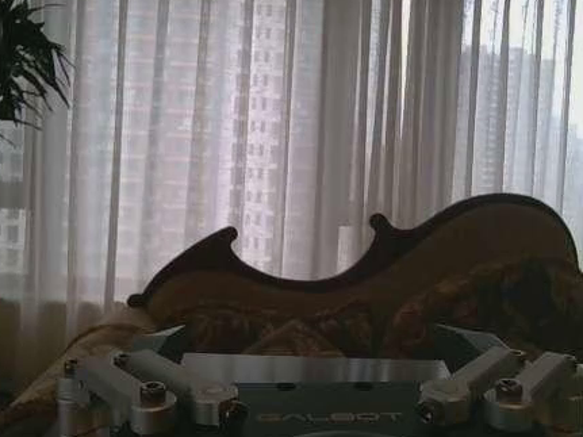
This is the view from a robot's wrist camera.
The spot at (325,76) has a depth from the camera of two hundred fifty-one centimetres.
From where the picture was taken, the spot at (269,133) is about two hundred forty-eight centimetres away.
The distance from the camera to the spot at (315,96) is two hundred fifty centimetres.
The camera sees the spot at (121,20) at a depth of two hundred thirty-seven centimetres.
